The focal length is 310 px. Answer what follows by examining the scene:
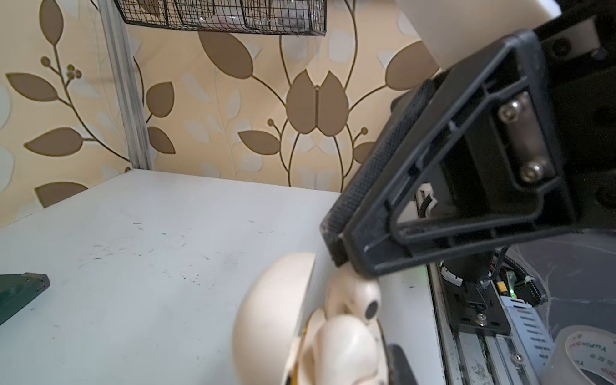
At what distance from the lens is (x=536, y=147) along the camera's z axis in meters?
0.093

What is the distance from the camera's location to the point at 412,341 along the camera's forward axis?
1.112ft

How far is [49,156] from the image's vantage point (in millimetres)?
665

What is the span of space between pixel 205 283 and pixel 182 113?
0.517 meters

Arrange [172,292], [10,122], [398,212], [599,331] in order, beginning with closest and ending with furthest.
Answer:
[398,212], [599,331], [172,292], [10,122]

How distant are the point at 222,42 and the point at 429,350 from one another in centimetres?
70.6

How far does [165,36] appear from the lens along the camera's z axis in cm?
75.3

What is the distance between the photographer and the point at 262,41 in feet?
2.285

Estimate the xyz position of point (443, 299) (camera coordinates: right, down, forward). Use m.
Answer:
(0.182, 0.134, 0.389)

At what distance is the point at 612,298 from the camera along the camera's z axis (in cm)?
37.8

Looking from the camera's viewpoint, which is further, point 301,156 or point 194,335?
point 301,156

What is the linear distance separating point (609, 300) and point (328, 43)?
0.644 meters

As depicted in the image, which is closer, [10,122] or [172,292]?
[172,292]

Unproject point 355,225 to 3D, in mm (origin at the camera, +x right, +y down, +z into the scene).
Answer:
(14, 9, 87)

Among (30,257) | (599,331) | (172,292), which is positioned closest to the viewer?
(599,331)

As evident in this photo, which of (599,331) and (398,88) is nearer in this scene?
(599,331)

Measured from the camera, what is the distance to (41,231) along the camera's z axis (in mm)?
563

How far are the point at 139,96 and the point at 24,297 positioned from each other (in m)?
0.546

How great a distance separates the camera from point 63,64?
674 mm

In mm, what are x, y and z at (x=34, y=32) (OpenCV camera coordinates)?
(-496, -274, 620)

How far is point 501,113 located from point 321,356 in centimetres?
8.8

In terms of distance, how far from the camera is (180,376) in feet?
1.037

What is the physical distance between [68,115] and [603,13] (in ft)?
2.781
